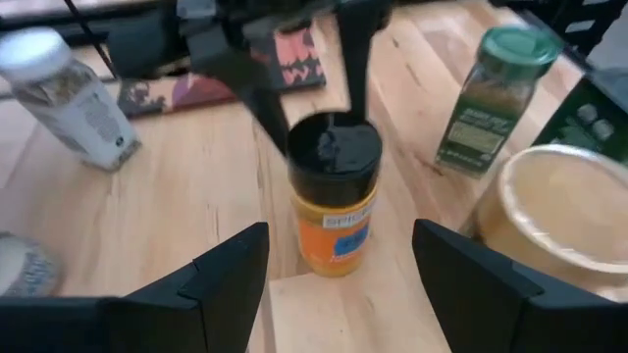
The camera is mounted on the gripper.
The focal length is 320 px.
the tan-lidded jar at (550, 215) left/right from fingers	Right 8.0 cm
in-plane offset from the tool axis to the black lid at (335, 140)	Left 0.2 cm / up 2.2 cm
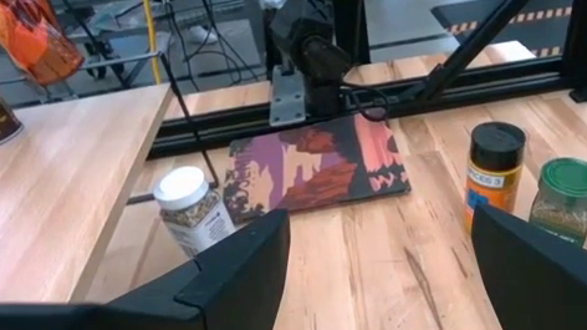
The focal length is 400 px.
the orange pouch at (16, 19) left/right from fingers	Left 21.7 cm
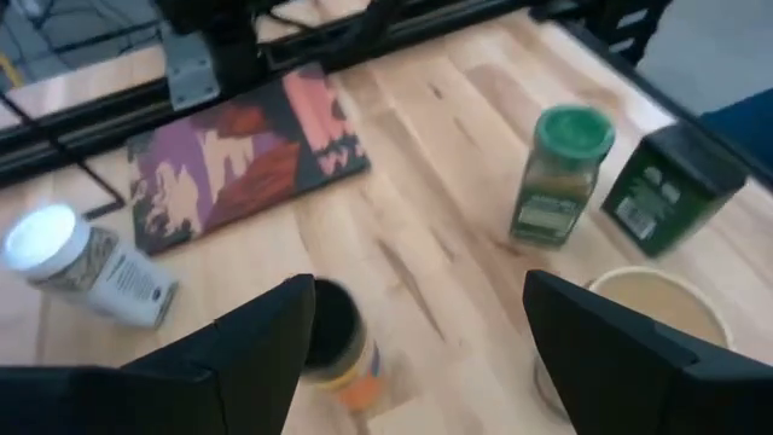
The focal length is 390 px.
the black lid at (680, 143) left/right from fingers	Right 17.4 cm
